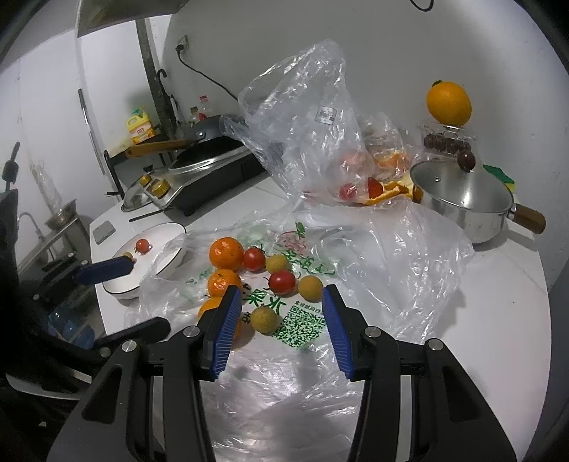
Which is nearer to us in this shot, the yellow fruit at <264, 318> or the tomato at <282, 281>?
The yellow fruit.

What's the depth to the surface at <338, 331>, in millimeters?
84 millimetres.

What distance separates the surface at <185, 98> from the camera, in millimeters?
918 millimetres.

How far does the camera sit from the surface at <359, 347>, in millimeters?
69 millimetres.

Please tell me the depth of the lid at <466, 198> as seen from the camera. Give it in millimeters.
208 millimetres.

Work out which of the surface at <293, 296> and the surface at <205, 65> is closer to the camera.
The surface at <293, 296>.

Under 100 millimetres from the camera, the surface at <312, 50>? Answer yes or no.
No.

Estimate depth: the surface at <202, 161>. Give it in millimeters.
454 millimetres.

